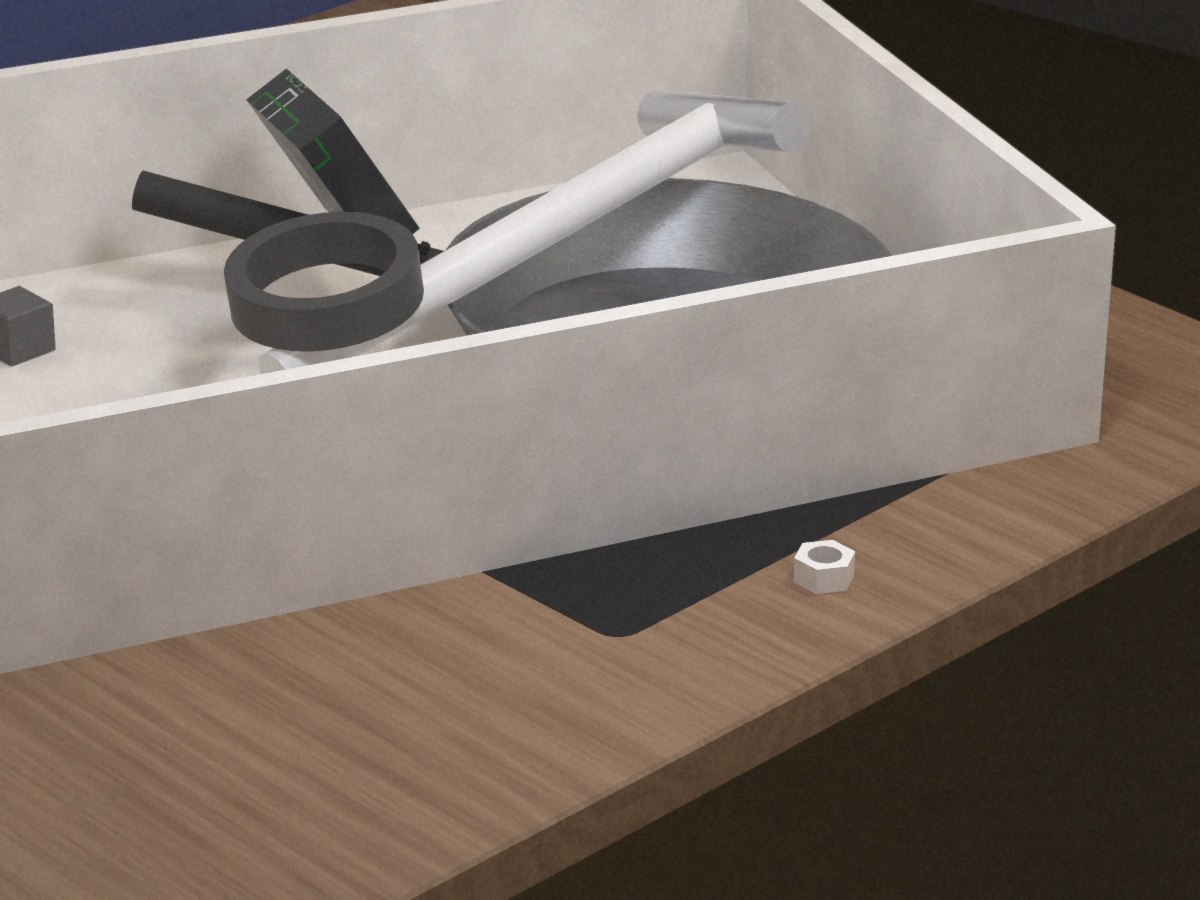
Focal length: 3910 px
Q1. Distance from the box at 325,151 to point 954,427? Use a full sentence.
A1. Measured in 3D, the distance from point 954,427 to the box at 325,151 is 0.35 m.

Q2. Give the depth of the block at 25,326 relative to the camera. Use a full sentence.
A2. In this image, the depth of the block at 25,326 is roughly 2.02 m.

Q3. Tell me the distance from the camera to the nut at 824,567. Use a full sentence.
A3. In camera coordinates, the nut at 824,567 has a depth of 1.83 m.

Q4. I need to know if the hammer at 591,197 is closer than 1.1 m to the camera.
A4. no

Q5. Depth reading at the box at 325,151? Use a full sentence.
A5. From the viewpoint of this photo, the box at 325,151 is 1.99 m away.

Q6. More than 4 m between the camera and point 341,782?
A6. no

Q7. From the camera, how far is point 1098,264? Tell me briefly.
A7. From the lens, point 1098,264 is about 1.92 m away.

